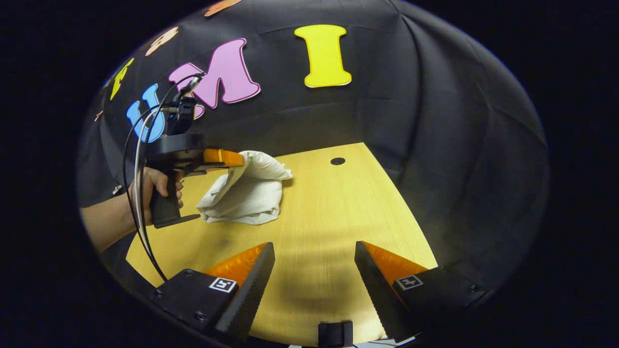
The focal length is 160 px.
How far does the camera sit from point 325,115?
0.574m

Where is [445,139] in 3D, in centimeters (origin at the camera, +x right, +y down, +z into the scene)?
(50.7, -15.3, 41.9)

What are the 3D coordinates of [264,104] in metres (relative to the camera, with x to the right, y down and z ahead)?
(-0.166, -0.289, 0.514)

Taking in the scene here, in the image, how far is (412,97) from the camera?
18.60 inches

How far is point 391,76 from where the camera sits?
1.421ft

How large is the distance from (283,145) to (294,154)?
72 mm

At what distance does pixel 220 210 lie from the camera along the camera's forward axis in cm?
40.6

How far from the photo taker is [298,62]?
40.5cm

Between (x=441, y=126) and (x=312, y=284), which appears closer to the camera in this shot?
(x=312, y=284)

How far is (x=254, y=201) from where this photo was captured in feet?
1.337

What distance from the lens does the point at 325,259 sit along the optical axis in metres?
0.270

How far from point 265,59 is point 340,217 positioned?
59.0cm

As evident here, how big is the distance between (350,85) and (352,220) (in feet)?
1.666

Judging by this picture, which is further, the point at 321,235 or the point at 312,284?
the point at 321,235

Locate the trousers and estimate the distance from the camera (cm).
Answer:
[249, 193], 43.4 cm

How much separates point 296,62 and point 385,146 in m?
0.537

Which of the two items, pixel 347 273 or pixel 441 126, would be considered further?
pixel 441 126

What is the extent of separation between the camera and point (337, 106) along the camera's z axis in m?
0.547
